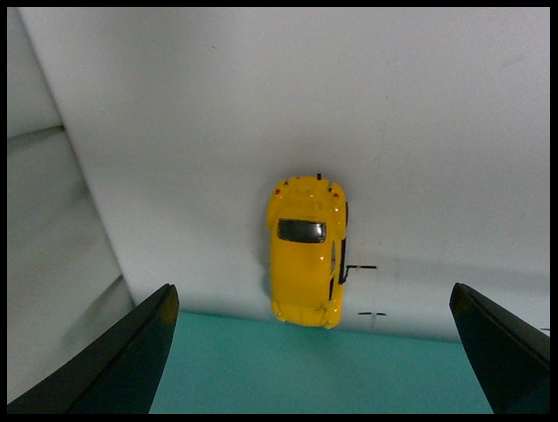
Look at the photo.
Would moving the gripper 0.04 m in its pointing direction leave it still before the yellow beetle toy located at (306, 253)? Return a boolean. True
